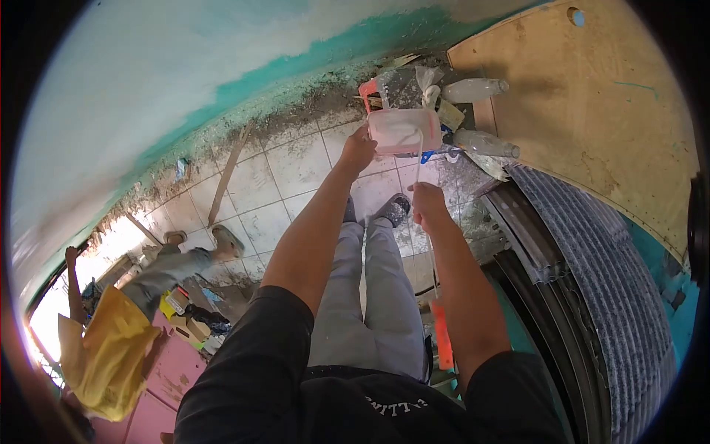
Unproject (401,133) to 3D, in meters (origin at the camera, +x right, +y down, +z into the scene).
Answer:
(0.115, -0.260, 0.576)

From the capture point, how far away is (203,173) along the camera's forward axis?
1.052 m

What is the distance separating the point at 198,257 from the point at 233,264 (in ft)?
1.049

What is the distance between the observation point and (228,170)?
106.0 cm

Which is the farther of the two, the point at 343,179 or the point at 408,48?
the point at 408,48

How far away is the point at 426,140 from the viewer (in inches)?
23.07

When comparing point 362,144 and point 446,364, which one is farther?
point 362,144

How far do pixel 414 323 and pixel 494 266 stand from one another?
1382 millimetres

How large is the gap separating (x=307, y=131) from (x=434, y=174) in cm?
65.6

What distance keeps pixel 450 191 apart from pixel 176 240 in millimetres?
1749

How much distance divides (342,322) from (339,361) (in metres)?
0.126

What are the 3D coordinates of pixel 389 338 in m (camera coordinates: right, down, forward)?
(0.080, 0.289, 0.549)

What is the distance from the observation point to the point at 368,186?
1.117 m

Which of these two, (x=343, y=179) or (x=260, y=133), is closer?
(x=343, y=179)

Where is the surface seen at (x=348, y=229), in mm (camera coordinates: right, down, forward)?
(-49, 1, 1099)

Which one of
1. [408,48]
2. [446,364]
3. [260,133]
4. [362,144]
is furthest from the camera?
[260,133]

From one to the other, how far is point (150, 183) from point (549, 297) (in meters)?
2.392

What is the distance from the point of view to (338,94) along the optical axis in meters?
0.913

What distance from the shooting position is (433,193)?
0.444 meters

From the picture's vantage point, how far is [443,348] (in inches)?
14.13

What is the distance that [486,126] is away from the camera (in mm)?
770

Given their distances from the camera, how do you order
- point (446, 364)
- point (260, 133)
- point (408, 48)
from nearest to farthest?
point (446, 364) → point (408, 48) → point (260, 133)

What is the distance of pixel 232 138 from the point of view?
987 mm
